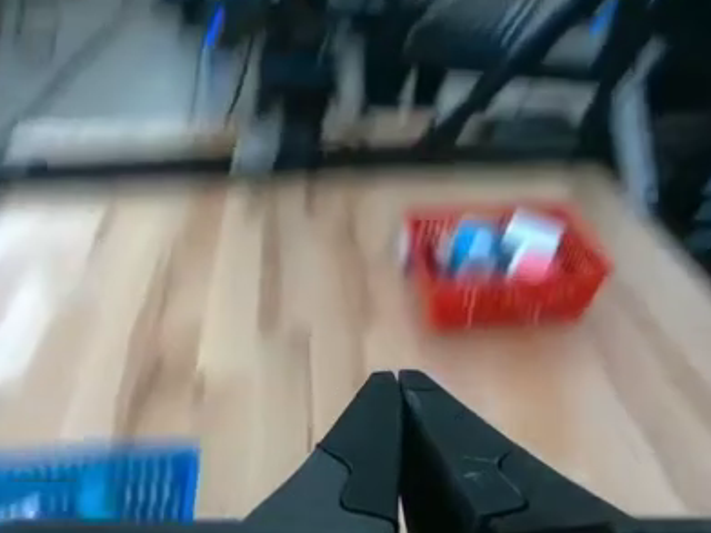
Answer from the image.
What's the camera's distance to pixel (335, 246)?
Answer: 58.6cm
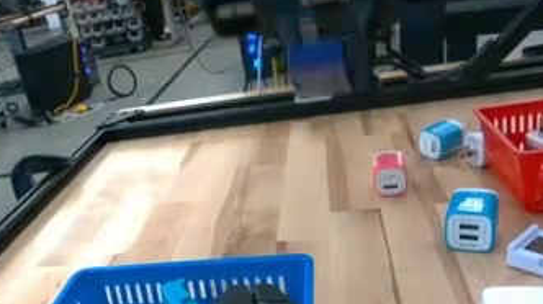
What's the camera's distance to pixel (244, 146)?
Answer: 66.6cm
